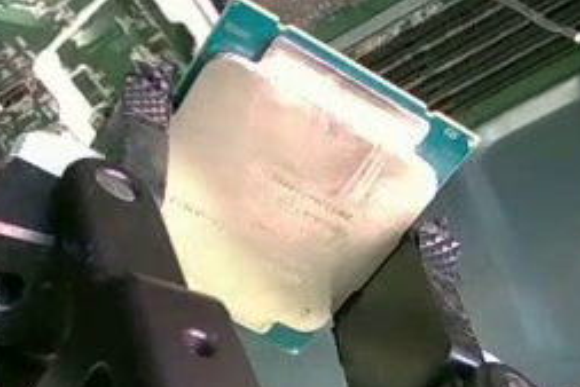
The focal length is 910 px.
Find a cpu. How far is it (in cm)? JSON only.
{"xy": [308, 193], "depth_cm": 14.3}
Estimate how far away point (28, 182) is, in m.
0.113
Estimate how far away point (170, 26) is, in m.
0.318
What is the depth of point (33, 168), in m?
0.116
